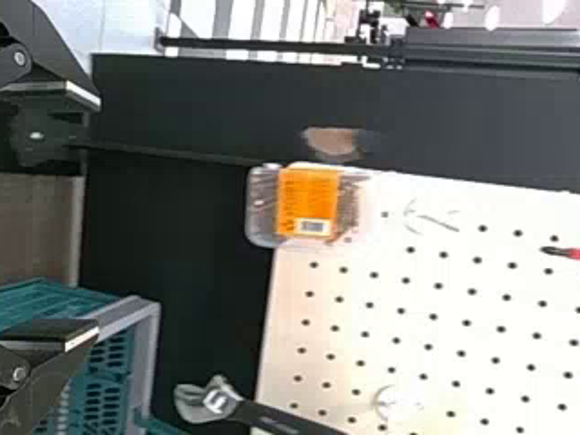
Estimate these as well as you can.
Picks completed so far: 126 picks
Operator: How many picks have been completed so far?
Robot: 126 picks
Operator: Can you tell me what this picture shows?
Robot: A robot gripper's view of a black surface and a white perforated board, with a clear plastic pack with an orange label, an adjustable wrench and a teal crate.
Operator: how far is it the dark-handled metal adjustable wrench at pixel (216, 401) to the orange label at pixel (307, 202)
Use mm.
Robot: 177
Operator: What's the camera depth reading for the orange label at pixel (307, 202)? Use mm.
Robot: 290
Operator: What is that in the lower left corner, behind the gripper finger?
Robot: It is a teal plastic crate or basket with a grey edge.
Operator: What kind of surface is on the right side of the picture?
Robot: A white board with rows of holes
